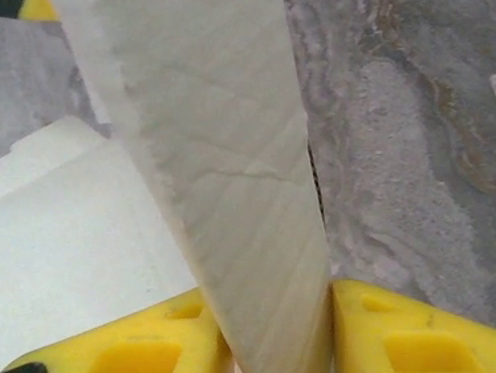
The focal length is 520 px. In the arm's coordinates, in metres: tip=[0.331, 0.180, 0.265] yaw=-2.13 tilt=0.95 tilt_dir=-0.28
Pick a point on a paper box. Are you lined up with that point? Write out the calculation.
Paper box: at (177, 57)
Spot straight below the gripper: (436, 343)
Gap right in the image ≈ 0.009 m, ignoring height (the point only appears left of the landing spot because of the viewpoint)
Gap up in the image ≈ 0.019 m
Image right, in the arm's axes = (cos(yaw), sin(yaw)) = (cos(-2.13), sin(-2.13)) = (-0.531, -0.848)
Image up, in the arm's axes = (-sin(yaw), cos(yaw)) = (0.848, -0.531)
Move = gap right · image right + gap up · image up = 0.009 · (-0.531, -0.848) + 0.019 · (0.848, -0.531) = (0.011, -0.018) m
Goal = tip + move = (0.331, 0.180) + (0.011, -0.018) = (0.342, 0.162) m
Distance to move = √(0.011² + (-0.018)²) = 0.021 m
Lined up (within 0.02 m)? 0.021 ≥ 0.02, so no
